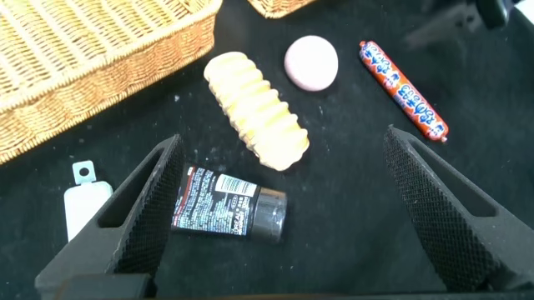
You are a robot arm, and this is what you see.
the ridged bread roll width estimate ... 0.062 metres
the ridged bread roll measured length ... 0.143 metres
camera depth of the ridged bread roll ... 0.276 metres
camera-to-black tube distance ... 0.238 metres
